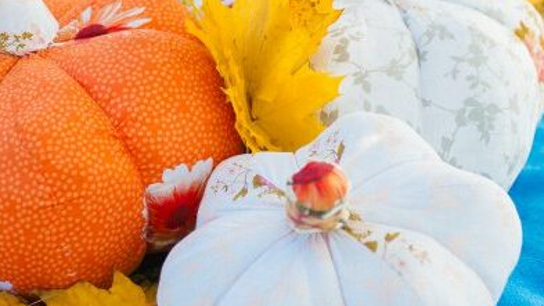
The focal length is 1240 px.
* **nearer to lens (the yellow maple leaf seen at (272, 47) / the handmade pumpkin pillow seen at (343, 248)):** The handmade pumpkin pillow.
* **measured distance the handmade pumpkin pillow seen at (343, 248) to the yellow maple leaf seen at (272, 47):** 20.5 cm.
